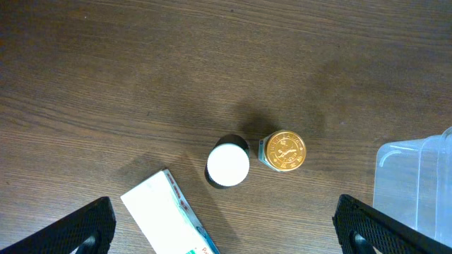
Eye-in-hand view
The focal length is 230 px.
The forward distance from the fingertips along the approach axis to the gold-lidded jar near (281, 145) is 12.0cm.
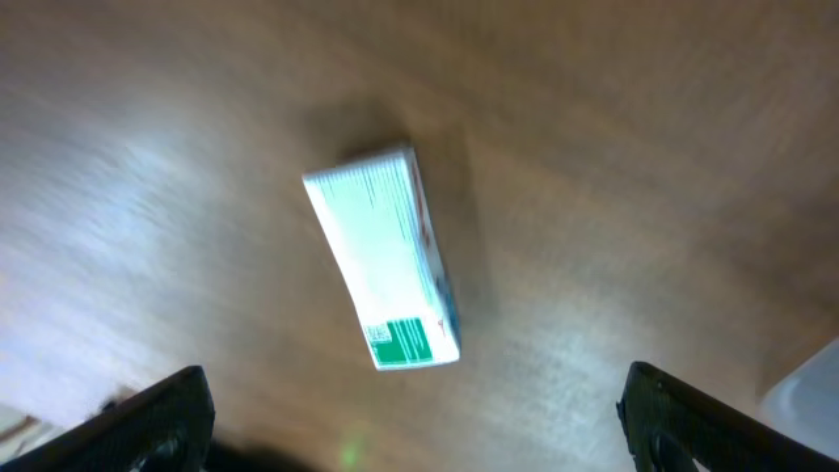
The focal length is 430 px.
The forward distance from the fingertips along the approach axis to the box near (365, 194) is 11.9cm.
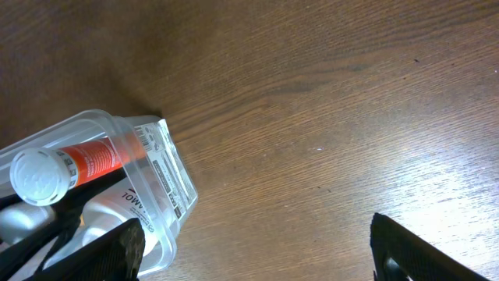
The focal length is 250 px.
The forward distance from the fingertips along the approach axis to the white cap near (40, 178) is 4.8cm.
